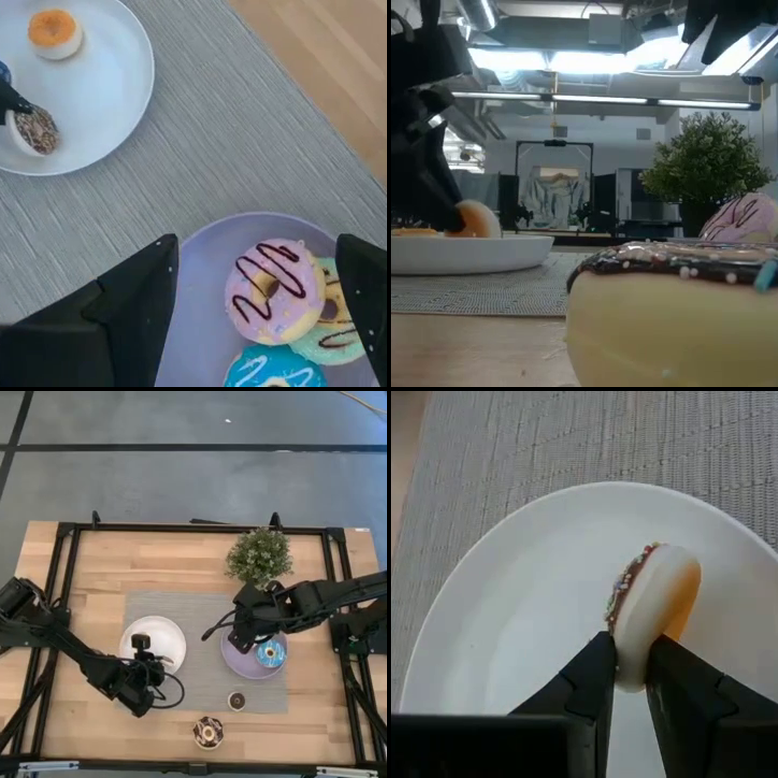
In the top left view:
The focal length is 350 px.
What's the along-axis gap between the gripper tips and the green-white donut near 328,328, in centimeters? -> about 11.4 centimeters
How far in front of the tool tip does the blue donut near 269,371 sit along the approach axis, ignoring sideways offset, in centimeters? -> about 11.2 centimeters
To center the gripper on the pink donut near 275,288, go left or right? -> right
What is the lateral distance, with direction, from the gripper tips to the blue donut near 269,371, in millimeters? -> 18 millimeters to the right
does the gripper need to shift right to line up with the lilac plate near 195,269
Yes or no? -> no
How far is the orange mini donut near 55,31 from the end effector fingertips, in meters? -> about 0.339 meters
